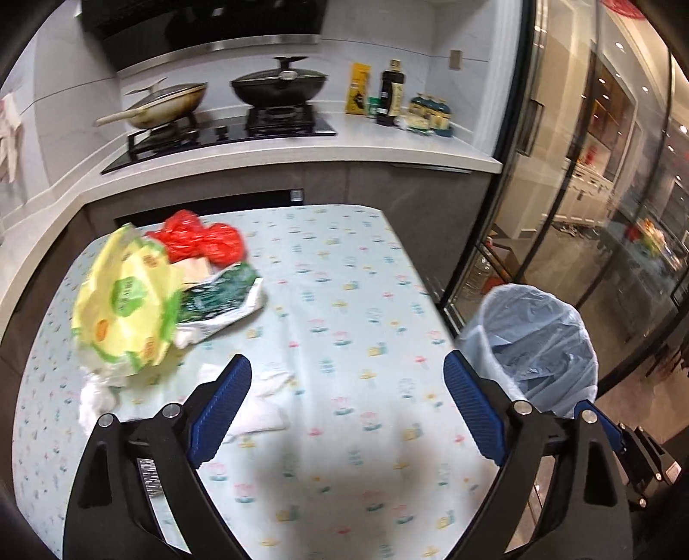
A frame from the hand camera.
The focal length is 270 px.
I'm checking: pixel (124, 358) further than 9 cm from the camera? yes
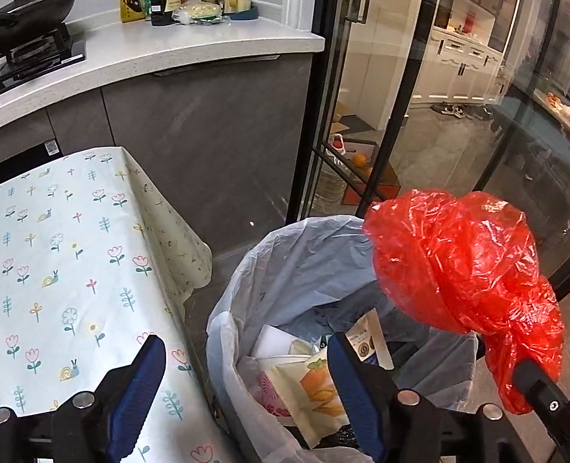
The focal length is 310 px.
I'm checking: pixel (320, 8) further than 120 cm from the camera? no
